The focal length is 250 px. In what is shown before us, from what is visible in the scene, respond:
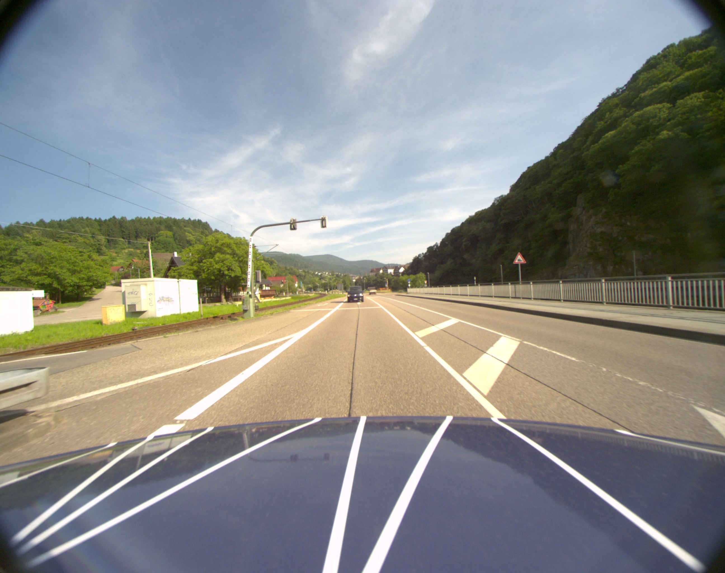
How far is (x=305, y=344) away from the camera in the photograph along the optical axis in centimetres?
782

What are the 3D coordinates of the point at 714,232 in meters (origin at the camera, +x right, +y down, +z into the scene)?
(69.49, -11.26, 50.49)

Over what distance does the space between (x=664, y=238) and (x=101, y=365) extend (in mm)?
86568

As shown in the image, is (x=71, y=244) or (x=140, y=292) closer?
(x=140, y=292)

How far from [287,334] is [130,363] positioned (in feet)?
14.7

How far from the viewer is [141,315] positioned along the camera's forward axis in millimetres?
18974

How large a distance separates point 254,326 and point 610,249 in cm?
8273

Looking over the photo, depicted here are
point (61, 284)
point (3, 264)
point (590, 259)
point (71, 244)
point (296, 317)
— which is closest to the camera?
point (296, 317)

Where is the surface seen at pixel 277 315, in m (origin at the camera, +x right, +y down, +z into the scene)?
(-6.02, 1.81, 17.67)

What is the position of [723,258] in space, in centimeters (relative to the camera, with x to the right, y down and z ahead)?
(6740, -579, 4774)

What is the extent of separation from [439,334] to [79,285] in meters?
68.9

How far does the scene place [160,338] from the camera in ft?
34.9

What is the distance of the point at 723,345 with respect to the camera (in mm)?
5355

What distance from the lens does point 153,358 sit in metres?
6.84

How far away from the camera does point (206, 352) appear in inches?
291

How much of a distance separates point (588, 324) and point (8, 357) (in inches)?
756

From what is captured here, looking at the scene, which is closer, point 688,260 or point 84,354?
point 84,354

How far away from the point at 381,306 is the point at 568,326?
14045mm

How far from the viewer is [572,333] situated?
25.2ft

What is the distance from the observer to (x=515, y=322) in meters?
10.4

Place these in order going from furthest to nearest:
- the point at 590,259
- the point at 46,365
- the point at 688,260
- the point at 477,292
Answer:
the point at 590,259, the point at 688,260, the point at 477,292, the point at 46,365

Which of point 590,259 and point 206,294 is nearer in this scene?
point 206,294

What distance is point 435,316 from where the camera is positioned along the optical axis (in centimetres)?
1326
